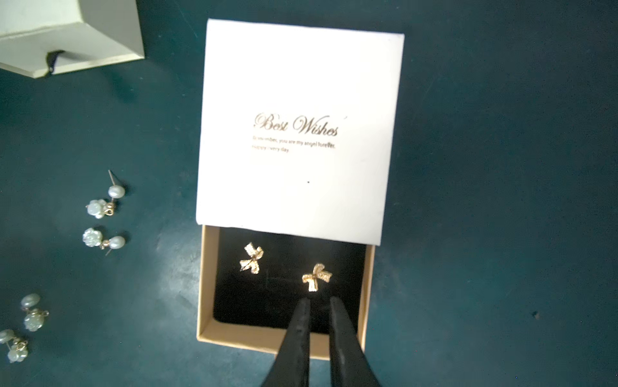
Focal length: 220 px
From the fingertips, how far forward (along the gripper axis) is the white cardboard jewelry box seen at (x=260, y=339)? Use centimetres. Round it. ~1 cm.
wrist view, fingers at the white cardboard jewelry box seen at (x=260, y=339), up or down? Down.
Does the white cardboard jewelry box seen at (x=260, y=339) lie left or right of the jaws? Left.
